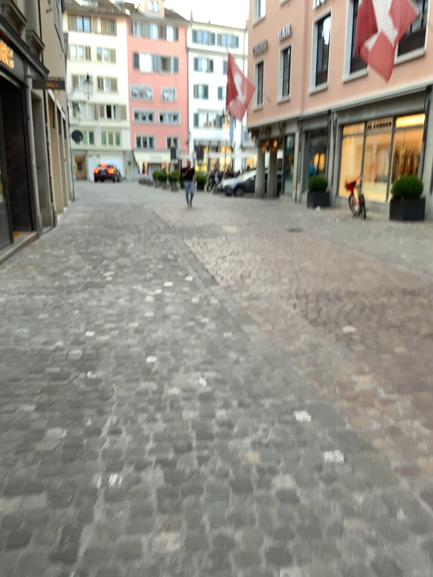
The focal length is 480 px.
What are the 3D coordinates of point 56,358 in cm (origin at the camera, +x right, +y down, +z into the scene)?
(-111, 53, 335)

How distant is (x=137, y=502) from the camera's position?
191cm

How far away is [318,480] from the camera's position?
2096 millimetres

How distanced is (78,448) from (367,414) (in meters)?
1.53

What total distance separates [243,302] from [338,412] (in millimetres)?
2301

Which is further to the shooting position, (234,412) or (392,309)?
(392,309)

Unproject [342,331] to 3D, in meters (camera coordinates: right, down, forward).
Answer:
(1.06, 0.41, 4.02)

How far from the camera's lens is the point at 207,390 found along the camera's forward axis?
116 inches

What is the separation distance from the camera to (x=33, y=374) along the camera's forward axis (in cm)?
309

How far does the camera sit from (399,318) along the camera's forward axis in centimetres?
430

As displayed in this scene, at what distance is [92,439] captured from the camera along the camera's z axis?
92.7 inches

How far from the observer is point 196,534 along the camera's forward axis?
1.75m

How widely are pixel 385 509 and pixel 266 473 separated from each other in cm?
50

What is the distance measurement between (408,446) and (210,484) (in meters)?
1.01

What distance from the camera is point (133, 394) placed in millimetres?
2848

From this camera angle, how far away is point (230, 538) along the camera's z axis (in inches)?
68.1

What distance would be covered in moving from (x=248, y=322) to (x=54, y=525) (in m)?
2.70

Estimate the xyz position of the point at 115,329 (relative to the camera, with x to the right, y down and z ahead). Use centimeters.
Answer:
(-83, 39, 399)

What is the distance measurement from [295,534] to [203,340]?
2.12 meters
